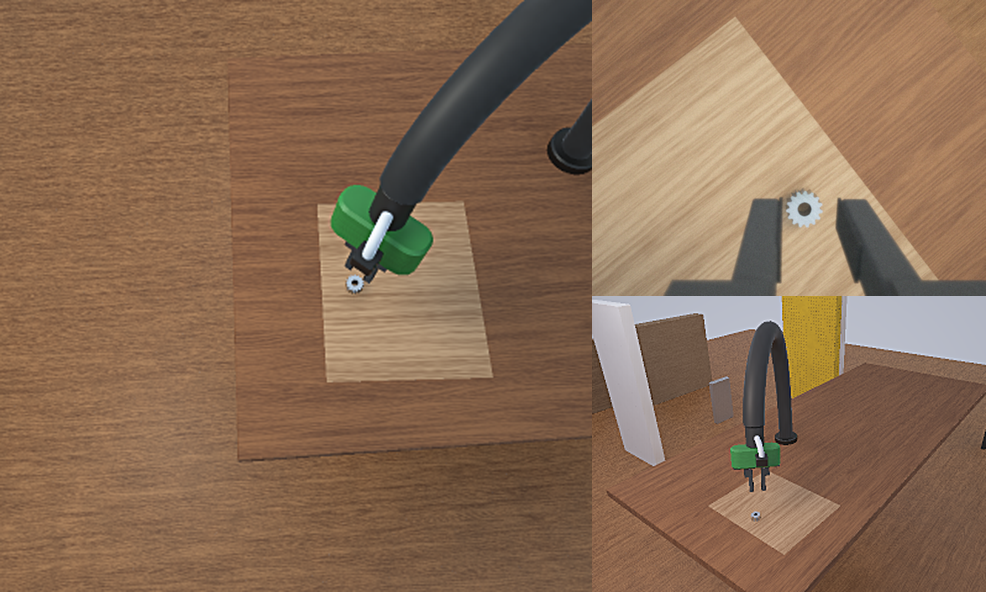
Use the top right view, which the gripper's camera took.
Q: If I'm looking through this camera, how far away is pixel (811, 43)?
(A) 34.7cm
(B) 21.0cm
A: B
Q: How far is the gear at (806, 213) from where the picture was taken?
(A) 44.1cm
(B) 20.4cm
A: B
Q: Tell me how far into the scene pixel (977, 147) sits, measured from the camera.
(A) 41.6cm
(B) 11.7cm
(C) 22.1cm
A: C
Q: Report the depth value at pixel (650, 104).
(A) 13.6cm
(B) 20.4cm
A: B
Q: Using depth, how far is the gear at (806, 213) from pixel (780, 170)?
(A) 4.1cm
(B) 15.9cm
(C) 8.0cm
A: A
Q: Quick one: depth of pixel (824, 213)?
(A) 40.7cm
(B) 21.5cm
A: B
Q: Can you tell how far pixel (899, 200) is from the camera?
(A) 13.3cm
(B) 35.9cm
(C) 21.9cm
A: C
